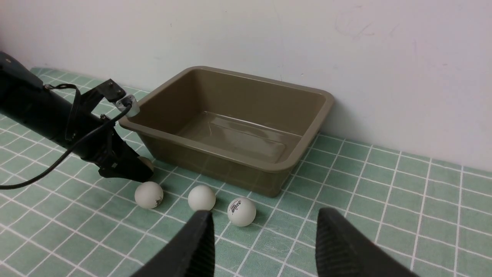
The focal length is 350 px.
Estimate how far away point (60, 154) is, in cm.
66.9
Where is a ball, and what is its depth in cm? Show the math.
Position in the image: (241, 210)
Edge pixels: (227, 211), (256, 211)
Size in pixels = 256 - 227 = 29 px
True size ≈ 4.0 cm
Distance = focal length · true size / size in pixels = 350 · 4.0 / 29 = 48.3 cm
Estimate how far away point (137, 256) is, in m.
0.47
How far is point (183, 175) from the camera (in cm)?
59.2
